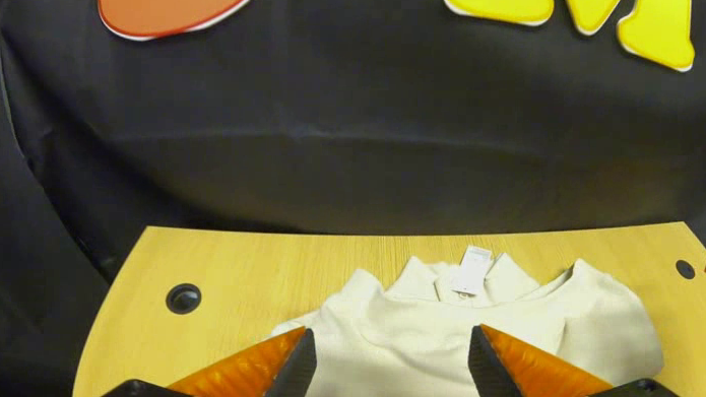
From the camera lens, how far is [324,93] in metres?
0.348

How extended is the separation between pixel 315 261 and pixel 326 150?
0.169 m

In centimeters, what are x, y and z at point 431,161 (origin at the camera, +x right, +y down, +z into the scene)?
(9.6, -5.2, 39.0)

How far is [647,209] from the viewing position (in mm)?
409

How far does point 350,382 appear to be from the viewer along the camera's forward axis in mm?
265

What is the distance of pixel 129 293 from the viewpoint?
375 mm

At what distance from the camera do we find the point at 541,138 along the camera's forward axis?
1.148 ft

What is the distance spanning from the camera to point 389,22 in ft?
0.946

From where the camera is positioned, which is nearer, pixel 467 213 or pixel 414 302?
pixel 414 302

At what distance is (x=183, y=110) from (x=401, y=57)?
283 mm

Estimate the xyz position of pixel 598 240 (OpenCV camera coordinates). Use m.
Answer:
(0.404, 0.079, 0.422)

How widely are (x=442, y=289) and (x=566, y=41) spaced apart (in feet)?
1.189

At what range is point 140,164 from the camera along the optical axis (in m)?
0.437

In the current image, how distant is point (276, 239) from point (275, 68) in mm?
273

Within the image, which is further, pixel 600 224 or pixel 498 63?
pixel 600 224

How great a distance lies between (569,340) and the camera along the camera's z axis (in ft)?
0.909

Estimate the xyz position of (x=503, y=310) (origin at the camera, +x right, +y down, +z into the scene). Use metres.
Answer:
(0.169, 0.147, 0.324)

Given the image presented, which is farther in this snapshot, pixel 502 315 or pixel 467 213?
pixel 467 213

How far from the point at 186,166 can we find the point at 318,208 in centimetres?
21.0

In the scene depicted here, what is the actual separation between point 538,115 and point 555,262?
0.796 ft

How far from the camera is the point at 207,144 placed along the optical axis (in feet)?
1.326
